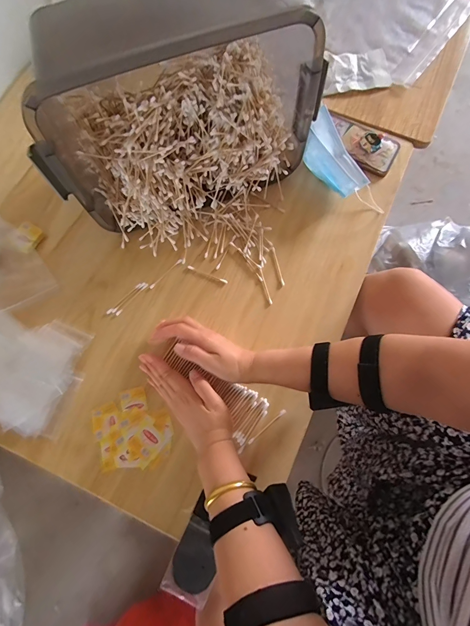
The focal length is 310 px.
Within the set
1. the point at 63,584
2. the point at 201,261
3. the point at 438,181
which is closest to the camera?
the point at 201,261

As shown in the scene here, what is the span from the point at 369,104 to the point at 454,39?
0.26 meters

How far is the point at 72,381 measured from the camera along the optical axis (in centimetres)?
48.7

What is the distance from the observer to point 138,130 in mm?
460

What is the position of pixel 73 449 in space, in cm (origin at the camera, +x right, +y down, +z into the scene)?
(-23.9, 20.2, 46.6)

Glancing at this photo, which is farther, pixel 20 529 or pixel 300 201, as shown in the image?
pixel 20 529

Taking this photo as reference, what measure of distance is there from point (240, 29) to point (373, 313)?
1.372ft

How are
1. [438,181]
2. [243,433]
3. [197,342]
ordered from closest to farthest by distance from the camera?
[197,342], [243,433], [438,181]

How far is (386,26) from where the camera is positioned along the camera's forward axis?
67.1cm

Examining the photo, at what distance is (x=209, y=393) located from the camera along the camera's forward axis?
0.42 m

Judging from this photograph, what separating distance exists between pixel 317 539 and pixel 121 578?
698 millimetres

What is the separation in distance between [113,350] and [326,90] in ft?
2.07

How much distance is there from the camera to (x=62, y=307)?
0.51 meters

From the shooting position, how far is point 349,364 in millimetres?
352

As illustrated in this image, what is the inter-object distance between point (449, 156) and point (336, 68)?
0.86 meters

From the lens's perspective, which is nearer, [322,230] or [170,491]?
[170,491]

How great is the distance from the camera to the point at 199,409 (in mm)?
416

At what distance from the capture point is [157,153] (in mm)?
471

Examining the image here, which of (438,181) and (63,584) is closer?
(63,584)

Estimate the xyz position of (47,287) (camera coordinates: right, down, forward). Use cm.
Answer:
(-31.2, -4.3, 52.3)

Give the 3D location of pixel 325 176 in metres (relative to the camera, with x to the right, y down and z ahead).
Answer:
(0.159, -0.238, 0.551)

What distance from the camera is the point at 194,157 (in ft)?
1.64

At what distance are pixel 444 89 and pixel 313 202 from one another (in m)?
0.38
